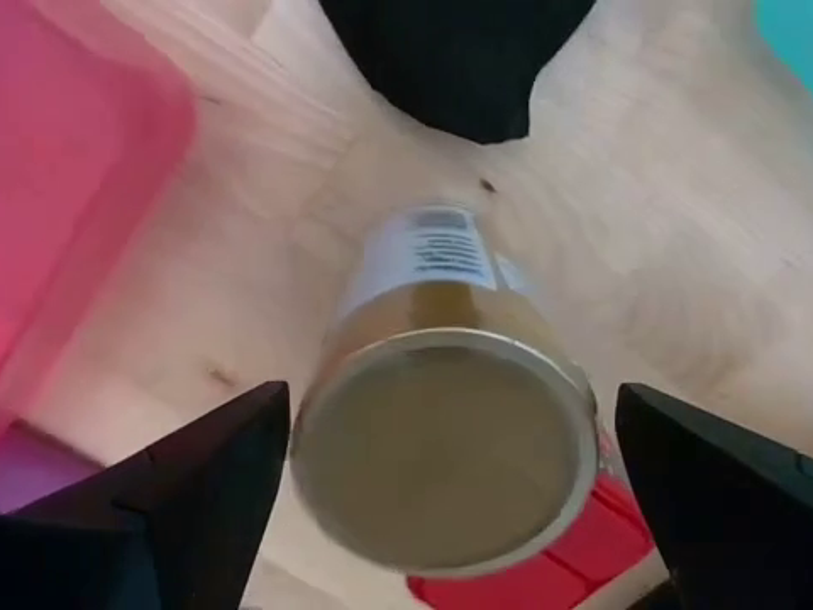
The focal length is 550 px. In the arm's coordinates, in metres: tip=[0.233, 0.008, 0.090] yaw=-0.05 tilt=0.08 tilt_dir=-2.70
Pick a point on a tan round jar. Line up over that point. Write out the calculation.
Tan round jar: pixel (439, 444)
Spot straight below the gripper: (453, 401)
Error right in the image: about -0.002 m
Error up in the image: about -0.003 m
Image right, in the arm's axes = (cos(yaw), sin(yaw)) = (cos(-0.05), sin(-0.05)) = (0.999, -0.050)
Image up, in the arm's axes = (-sin(yaw), cos(yaw)) = (0.050, 0.999)
Move = error right * image right + error up * image up = -0.002 * (0.999, -0.050) + (-0.003) * (0.050, 0.999) = (-0.002, -0.003) m
Goal = tip + move = (0.233, 0.008) + (-0.002, -0.003) = (0.231, 0.005) m
Distance to move = sqrt((-0.002)^2 + (-0.003)^2) = 0.004 m
Lined up before moving (within 0.02 m)? 0.004 < 0.02, so yes
